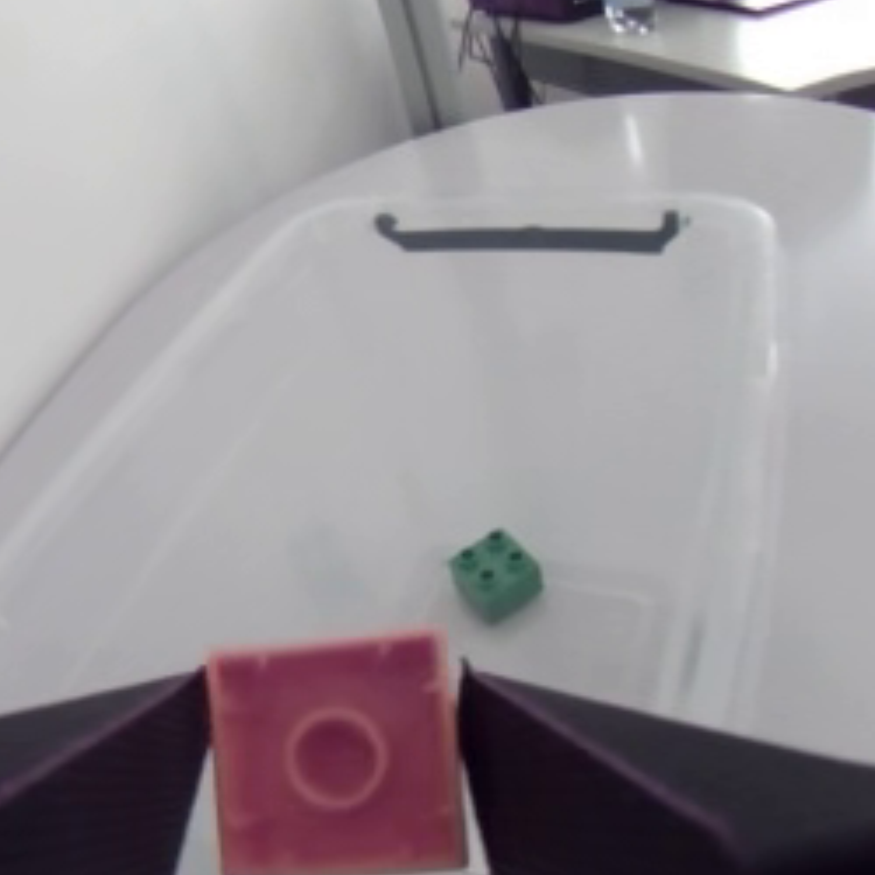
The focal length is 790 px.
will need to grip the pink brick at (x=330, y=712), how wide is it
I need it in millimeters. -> 30 millimeters
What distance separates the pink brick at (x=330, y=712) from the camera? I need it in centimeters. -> 9.6 centimeters
